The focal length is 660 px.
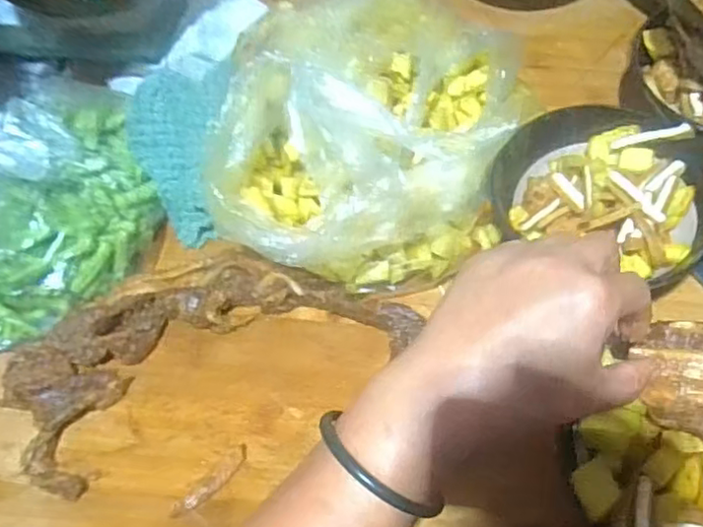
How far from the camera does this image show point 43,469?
36.3 cm

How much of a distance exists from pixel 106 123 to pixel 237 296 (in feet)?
0.491

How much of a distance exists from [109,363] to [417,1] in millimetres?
310

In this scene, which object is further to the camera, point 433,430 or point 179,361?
point 179,361

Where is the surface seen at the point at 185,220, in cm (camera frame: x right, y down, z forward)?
(-9.6, -2.3, 44.2)

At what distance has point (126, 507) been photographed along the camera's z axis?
34.9 centimetres

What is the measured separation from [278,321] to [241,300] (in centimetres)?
2.4

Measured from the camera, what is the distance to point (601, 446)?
0.885ft

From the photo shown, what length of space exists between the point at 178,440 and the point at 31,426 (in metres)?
0.076

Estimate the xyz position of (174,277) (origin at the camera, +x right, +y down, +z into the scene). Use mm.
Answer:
(-100, 11, 423)

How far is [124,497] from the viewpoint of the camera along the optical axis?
35.3 centimetres

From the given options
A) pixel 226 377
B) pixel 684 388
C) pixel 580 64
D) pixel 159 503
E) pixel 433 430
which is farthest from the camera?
pixel 580 64

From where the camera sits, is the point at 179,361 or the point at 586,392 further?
the point at 179,361

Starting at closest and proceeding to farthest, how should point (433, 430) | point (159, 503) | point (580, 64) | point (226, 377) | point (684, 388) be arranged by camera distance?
point (433, 430), point (684, 388), point (159, 503), point (226, 377), point (580, 64)

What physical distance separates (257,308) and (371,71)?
15.0 centimetres

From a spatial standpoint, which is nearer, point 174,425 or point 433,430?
point 433,430

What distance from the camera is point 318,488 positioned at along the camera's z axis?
0.247m

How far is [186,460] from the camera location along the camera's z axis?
0.359 meters

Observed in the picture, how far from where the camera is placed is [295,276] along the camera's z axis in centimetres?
40.3

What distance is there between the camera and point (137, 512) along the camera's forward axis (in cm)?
34.6

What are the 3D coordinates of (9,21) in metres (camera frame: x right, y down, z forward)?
(-0.223, -0.159, 0.533)

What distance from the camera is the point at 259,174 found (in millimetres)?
429

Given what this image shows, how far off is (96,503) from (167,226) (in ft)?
0.573
